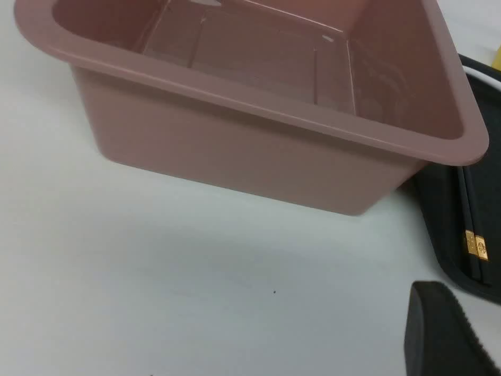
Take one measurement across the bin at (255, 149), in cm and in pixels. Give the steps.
Real size: about 20.6 cm
Opposite edges: (84, 107), (477, 107)
Size in pixels = 477 - 84 = 393 px
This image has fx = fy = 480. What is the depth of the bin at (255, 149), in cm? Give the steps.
Depth = focal length * real size / size in pixels = 480 * 20.6 / 393 = 25.2 cm
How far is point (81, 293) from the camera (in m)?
0.218
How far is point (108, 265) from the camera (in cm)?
23.1
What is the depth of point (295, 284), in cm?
26.0
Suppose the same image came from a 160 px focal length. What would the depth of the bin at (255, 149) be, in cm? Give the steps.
Depth = focal length * real size / size in pixels = 160 * 20.6 / 393 = 8.4 cm
